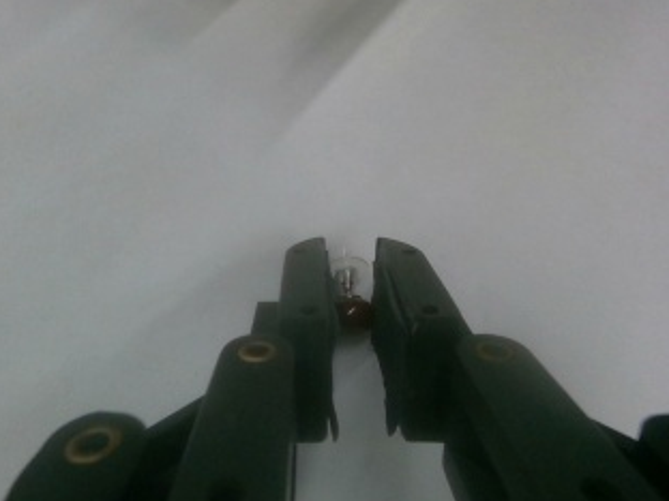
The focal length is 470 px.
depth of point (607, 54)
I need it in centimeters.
It's roughly 16.3 centimeters from the lens.

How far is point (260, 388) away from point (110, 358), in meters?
Around 0.052 meters.

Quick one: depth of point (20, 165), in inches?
It's 4.2 inches away.

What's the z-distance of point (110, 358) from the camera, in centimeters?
That's 9.6 centimeters.

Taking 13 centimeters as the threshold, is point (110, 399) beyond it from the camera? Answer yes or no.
no

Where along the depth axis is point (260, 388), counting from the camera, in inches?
Somewhere near 2.4 inches.

